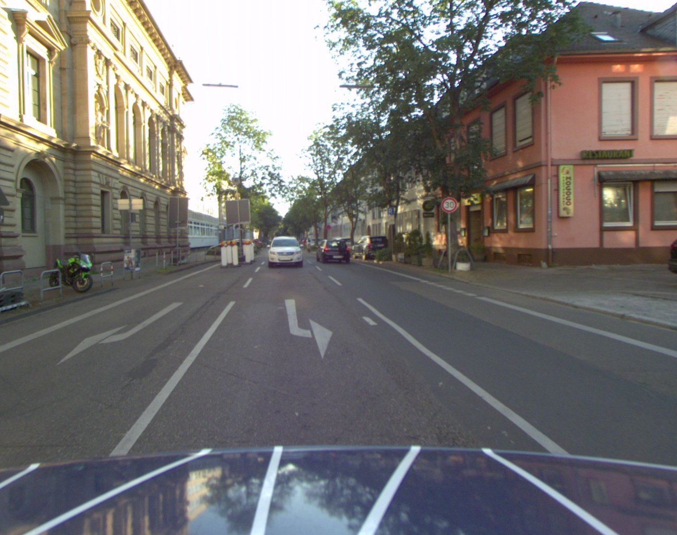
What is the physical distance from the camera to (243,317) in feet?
28.1

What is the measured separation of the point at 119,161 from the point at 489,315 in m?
19.0

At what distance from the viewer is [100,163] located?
17798 mm

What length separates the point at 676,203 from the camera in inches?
735

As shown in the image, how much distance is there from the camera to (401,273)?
1923 centimetres

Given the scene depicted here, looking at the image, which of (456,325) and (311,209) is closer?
(456,325)

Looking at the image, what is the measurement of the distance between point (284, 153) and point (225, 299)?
90.3 feet

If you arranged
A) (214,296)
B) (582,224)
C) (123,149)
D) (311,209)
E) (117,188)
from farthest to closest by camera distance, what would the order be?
(311,209) → (123,149) → (117,188) → (582,224) → (214,296)

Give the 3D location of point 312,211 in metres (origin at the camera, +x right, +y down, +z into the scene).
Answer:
(-4.06, -7.74, 55.15)

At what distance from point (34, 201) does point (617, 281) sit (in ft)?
70.3

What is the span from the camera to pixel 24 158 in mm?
13492

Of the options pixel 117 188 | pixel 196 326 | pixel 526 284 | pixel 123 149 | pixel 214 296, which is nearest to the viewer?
pixel 196 326

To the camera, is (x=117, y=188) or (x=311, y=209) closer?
(x=117, y=188)

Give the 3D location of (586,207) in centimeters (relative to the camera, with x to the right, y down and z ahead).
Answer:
(947, -242, 1751)

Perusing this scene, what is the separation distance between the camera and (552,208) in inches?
682

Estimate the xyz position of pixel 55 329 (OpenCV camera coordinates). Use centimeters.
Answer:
(-557, 123, 725)

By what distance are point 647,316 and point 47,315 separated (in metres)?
12.6

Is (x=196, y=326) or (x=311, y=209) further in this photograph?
(x=311, y=209)

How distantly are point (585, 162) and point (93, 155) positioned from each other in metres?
20.8

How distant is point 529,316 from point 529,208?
11.3 metres

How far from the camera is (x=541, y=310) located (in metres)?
9.71

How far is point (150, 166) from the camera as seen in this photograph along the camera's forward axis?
92.6ft

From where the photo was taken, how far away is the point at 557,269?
17249 millimetres
